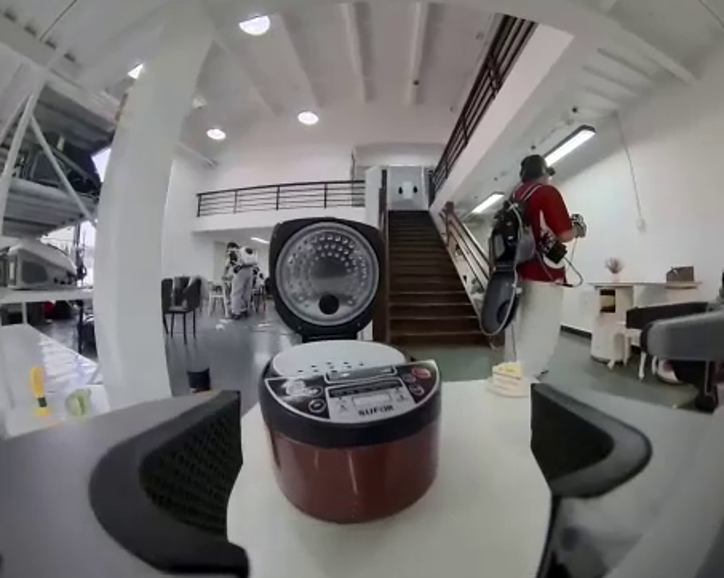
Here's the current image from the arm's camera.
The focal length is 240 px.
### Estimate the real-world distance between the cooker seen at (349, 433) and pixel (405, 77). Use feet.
I'd say 22.2 ft.

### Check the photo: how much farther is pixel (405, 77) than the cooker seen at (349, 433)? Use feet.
Around 13.9 ft deeper.

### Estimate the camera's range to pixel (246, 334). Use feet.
I'd say 11.4 ft.

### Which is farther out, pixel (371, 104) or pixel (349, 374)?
The farther one is pixel (371, 104).

